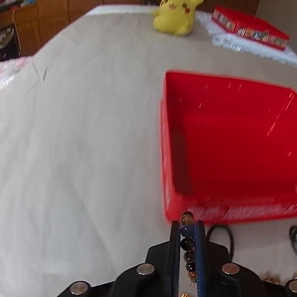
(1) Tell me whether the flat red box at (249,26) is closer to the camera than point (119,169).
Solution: No.
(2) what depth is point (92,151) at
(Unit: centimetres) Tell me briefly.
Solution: The camera sees point (92,151) at a depth of 29.8 centimetres.
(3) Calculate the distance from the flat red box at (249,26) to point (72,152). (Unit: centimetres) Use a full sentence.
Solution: The segment joining the flat red box at (249,26) and point (72,152) has a length of 67.0 centimetres.
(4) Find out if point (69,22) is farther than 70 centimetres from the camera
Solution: Yes.
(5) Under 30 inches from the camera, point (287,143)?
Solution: Yes.
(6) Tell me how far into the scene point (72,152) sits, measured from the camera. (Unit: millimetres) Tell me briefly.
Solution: The camera is separated from point (72,152) by 297 millimetres.
